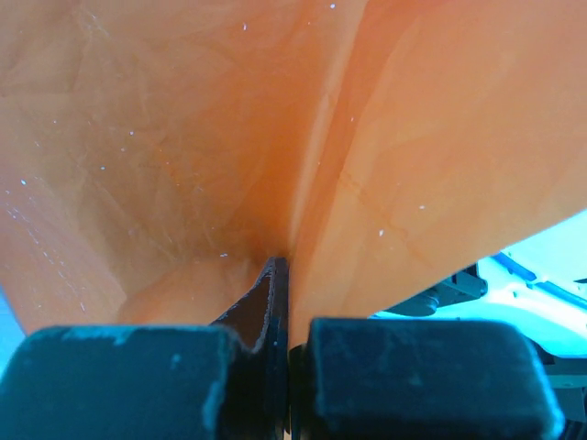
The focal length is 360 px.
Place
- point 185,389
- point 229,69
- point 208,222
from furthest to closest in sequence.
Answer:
point 208,222 > point 229,69 > point 185,389

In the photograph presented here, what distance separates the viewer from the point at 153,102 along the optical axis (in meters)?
0.142

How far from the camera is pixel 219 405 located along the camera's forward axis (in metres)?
0.032

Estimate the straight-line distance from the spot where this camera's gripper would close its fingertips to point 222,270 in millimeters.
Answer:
34

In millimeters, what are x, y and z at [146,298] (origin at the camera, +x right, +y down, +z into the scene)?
(-70, 36, 170)

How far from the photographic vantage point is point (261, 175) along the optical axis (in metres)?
0.151

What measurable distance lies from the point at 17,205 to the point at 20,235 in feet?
0.046

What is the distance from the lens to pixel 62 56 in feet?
0.455

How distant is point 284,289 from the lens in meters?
0.110

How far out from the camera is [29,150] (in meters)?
0.147

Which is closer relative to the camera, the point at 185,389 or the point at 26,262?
the point at 185,389

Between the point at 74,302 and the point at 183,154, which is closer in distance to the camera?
the point at 183,154

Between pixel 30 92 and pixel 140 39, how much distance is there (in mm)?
50

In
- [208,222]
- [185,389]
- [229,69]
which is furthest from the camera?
[208,222]

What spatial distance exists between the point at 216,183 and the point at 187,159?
0.050 feet

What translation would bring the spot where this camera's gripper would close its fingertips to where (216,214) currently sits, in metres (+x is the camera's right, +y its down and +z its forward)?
(-0.031, -0.022, 0.009)

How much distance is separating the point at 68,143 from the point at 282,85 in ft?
0.303

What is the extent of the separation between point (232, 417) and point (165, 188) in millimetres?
129

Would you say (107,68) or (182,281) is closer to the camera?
(107,68)

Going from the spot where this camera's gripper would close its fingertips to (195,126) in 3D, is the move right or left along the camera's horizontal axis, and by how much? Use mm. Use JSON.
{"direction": "left", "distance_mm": 36}

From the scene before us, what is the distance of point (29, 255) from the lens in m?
0.162

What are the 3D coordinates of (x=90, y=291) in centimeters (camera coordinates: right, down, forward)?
(-9.6, 3.3, 16.8)

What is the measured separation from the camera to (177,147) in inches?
5.79

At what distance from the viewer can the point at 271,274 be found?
119 millimetres

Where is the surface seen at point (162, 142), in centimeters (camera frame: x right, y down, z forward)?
(-5.4, -3.2, 14.6)
